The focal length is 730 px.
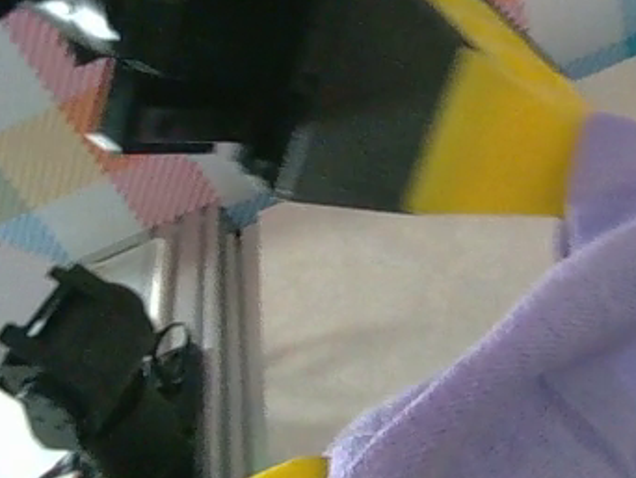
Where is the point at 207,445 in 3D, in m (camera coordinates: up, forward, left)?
(-0.139, 0.496, 0.074)

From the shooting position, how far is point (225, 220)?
739 mm

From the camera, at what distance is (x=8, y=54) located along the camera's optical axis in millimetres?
643

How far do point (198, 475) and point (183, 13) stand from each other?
15.27 inches

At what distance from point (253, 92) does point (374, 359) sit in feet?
1.131

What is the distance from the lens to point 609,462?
90mm

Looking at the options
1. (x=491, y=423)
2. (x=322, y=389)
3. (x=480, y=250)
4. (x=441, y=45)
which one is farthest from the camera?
(x=480, y=250)

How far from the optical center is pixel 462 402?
78mm

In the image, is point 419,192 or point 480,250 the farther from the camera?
point 480,250

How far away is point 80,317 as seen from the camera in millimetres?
420

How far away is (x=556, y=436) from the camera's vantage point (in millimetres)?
88

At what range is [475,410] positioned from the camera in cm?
7.9

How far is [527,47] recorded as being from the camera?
0.555ft

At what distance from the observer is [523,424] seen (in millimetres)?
86

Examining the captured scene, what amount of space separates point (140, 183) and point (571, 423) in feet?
2.228

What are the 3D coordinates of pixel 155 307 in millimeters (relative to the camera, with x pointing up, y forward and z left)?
(-60, 647, 143)

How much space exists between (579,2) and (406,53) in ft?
2.000

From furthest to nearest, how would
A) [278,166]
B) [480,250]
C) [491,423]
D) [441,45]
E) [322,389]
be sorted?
[480,250] > [322,389] > [278,166] > [441,45] > [491,423]

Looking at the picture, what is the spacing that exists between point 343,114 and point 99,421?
1.026 feet

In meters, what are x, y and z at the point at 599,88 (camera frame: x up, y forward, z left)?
(0.132, 0.631, -0.246)

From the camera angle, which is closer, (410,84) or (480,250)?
(410,84)

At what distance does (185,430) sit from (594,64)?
1.714 feet

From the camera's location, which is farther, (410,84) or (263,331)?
(263,331)
